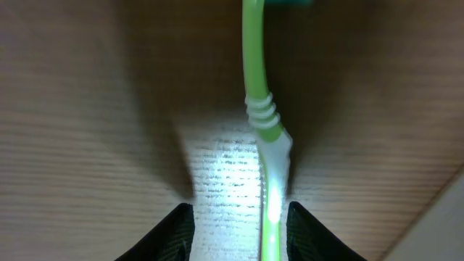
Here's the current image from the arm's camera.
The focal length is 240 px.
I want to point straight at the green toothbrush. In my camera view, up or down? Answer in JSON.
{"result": "up"}
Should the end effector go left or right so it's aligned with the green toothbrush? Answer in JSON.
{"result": "right"}
